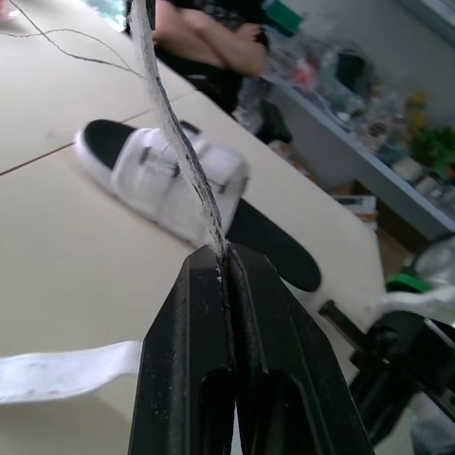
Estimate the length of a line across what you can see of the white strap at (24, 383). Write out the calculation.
Actual size ≈ 2.0 cm
Edge pixels: (23, 355), (26, 402)
Size in the image = √((26 − 23)² + (402 − 355)²) = 47 px
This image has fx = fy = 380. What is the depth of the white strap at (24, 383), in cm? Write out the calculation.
Depth = focal length × actual size / size in the image = 380 × 2.0 / 47 = 16.2 cm
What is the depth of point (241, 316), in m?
0.07
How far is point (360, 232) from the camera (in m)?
0.55
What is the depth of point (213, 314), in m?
0.07
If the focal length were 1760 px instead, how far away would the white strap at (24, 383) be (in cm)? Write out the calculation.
Depth = focal length × actual size / size in the image = 1760 × 2.0 / 47 = 74.9 cm
